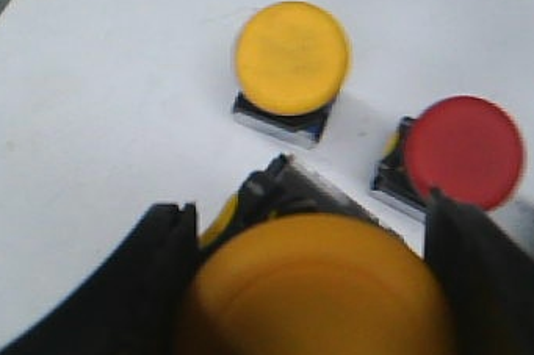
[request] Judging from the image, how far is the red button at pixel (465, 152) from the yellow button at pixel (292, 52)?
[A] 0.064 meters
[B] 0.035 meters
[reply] A
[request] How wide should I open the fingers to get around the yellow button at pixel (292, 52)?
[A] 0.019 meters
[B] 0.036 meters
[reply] B
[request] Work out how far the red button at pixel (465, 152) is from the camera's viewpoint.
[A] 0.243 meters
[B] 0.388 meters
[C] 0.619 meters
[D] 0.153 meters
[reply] A
